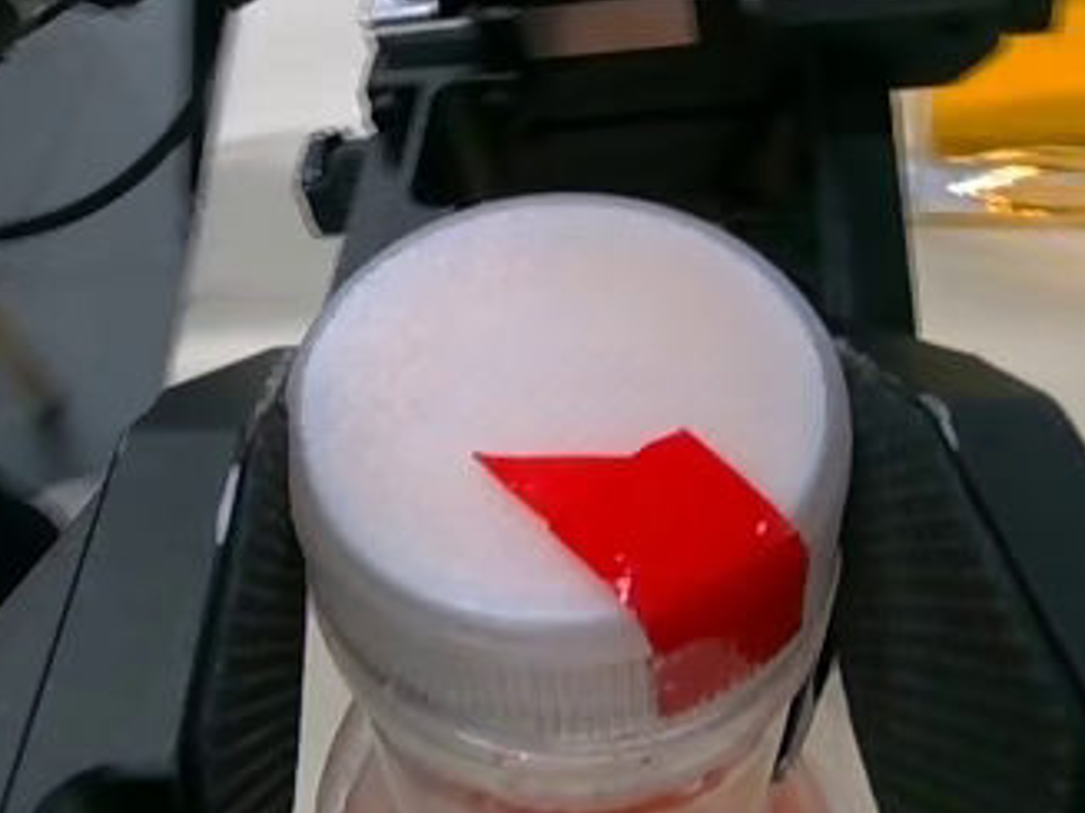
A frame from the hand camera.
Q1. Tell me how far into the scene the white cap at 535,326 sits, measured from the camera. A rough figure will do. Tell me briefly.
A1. Looking through the camera, the white cap at 535,326 is about 9 centimeters away.

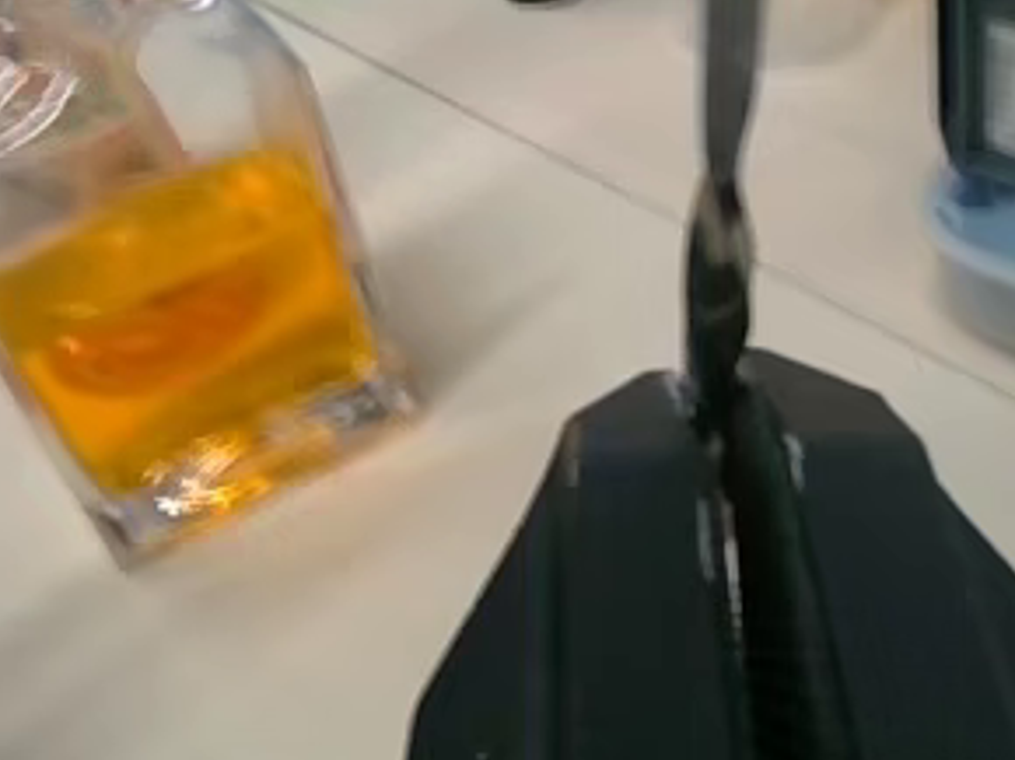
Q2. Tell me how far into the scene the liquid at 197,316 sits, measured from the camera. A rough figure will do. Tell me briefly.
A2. Looking through the camera, the liquid at 197,316 is about 32 centimeters away.

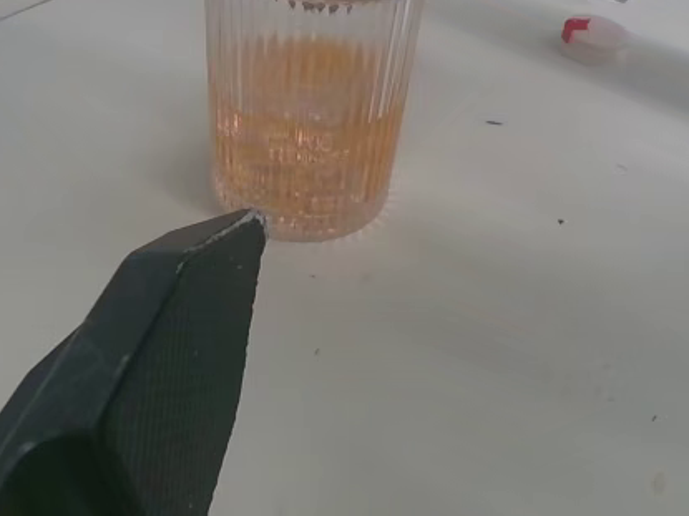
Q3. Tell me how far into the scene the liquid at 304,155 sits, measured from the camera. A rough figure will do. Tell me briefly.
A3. Looking through the camera, the liquid at 304,155 is about 21 centimeters away.

